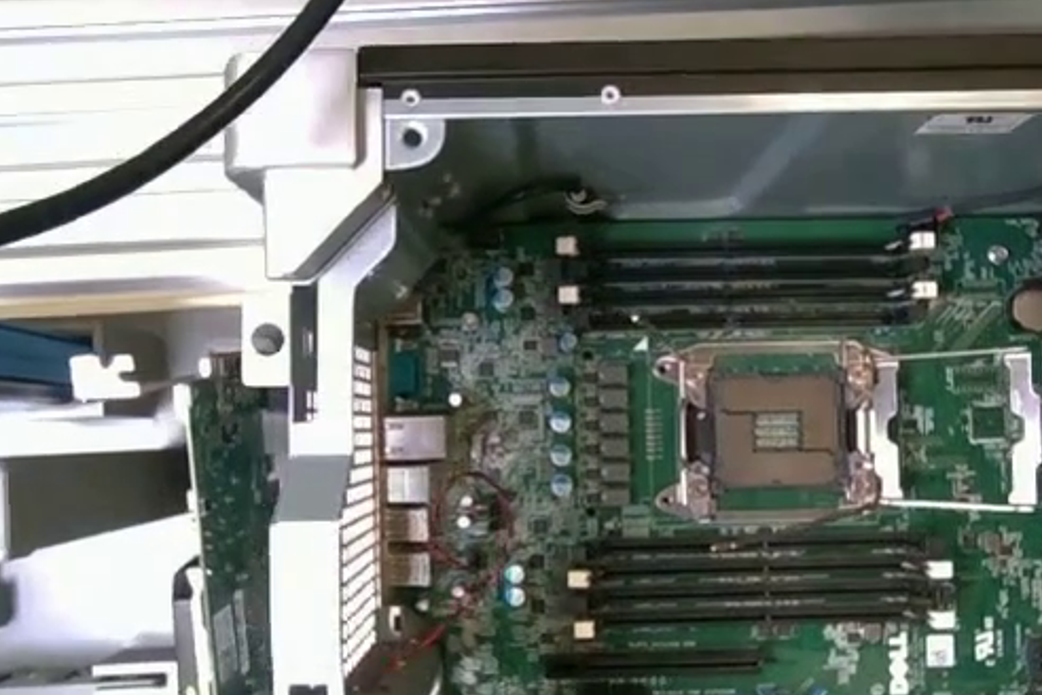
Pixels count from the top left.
Does the CPU socket near (784, 422) stretch wider than 20 cm? Write 1 for yes and 0 for no. -> 0
Tell me the distance between the camera and the CPU socket near (784, 422). -> The distance between the lens and the CPU socket near (784, 422) is 35.4 cm.
